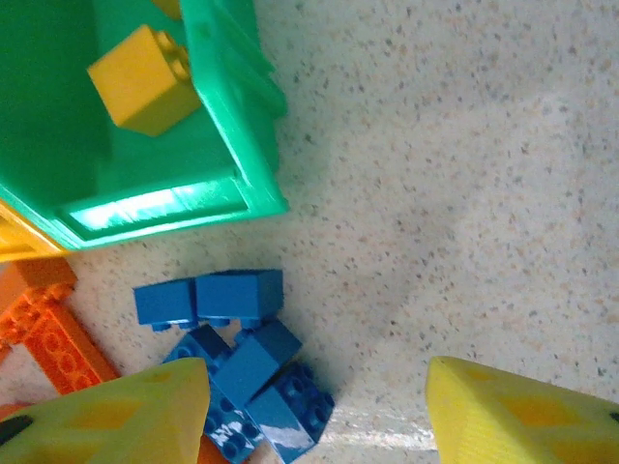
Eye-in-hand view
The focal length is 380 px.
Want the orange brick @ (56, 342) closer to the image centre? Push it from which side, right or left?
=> Left
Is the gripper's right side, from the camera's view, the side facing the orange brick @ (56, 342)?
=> No
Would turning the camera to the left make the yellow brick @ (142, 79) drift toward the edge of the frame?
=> No
